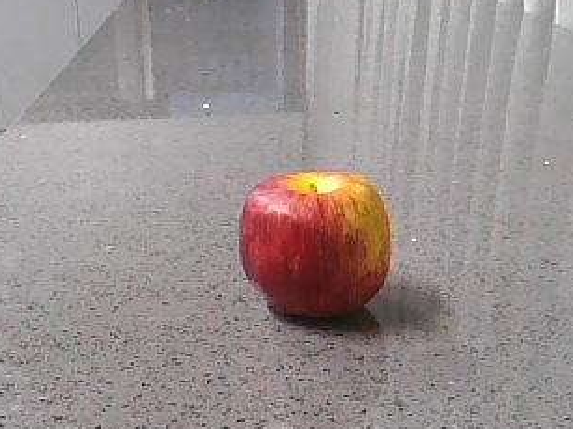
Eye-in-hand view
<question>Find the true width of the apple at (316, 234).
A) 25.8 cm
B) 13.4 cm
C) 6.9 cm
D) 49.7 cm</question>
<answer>C</answer>
